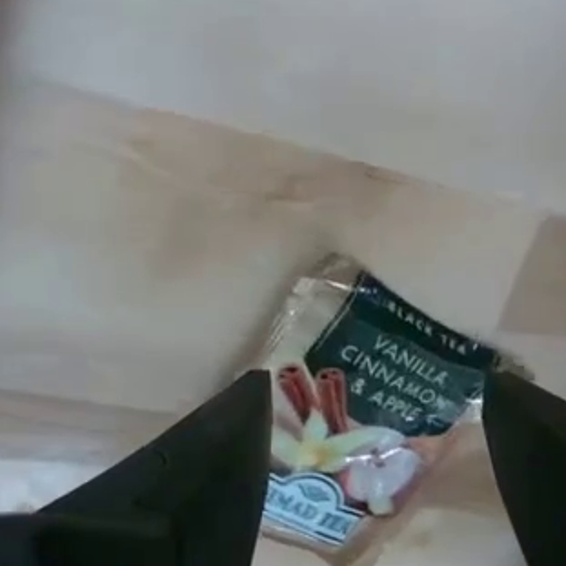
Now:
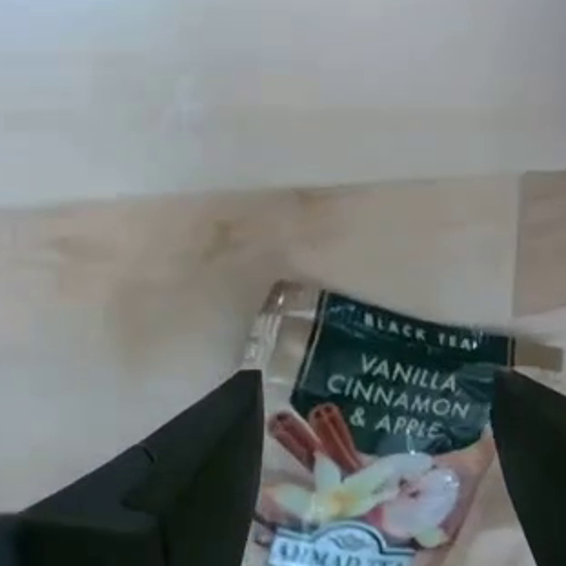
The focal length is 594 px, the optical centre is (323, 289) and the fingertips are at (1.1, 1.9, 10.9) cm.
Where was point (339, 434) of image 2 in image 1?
[337, 397]
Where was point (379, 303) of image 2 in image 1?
[398, 287]
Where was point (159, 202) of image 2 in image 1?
[241, 137]
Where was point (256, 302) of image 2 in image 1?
[303, 261]
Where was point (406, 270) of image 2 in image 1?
[428, 265]
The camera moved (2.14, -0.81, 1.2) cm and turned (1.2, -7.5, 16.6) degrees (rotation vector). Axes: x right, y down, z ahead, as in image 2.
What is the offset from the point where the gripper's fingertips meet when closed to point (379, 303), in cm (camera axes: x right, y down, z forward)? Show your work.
Match in image 1: (398, 287)
Lens distortion: small
With the camera's turn undone = (398, 287) rotated by (-1.2, 7.5, -16.6) degrees = (476, 266)
Parallax in x = 476 - 379 = 97 px
Pixels from centre = 476 - 323 = 153 px
Depth = (focal length * move right - pixels from centre * move ahead) / parallax = (594 * 2.14 - 153 * 1.2) / 97 = (1271.16 - 183.6) / 97 = 1087.56 / 97 = 11.2 cm
Right of the camera = (x - centre x) * depth / focal length = (379 - 323) * 11.2 / 594 = 1.1 cm
Down from the camera = (y - centre y) * depth / focal length = (303 - 289) * 11.2 / 594 = 0.3 cm
Offset = (right, down, depth) - fingertips = (1.1, 0.3, 11.2) - (1.1, 1.9, 10.9) = (0.0, -1.6, 0.3) cm
Would closing now pinch that exact spot? maybe
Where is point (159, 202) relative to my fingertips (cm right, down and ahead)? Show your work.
Match in image 1: (241, 137)
Lens distortion: small
With the camera's turn undone = (241, 137) rotated by (-1.2, 7.5, -16.6) degrees = (281, 170)
Parallax in x = 281 - 159 = 122 px
Pixels from centre = 281 - 323 = -42 px
Depth = (focal length * move right - pixels from centre * move ahead) / parallax = (594 * 2.14 - (-42) * 1.2) / 122 = (1271.16 - (-50.4)) / 122 = 1321.56 / 122 = 10.8 cm
Right of the camera = (x - centre x) * depth / focal length = (159 - 323) * 10.8 / 594 = -3.0 cm
Down from the camera = (y - centre y) * depth / focal length = (202 - 289) * 10.8 / 594 = -1.6 cm
Offset = (right, down, depth) - fingertips = (-3.0, -1.6, 10.8) - (1.1, 1.9, 10.9) = (-4.1, -3.5, -0.1) cm
Would closing now pinch that exact spot? no
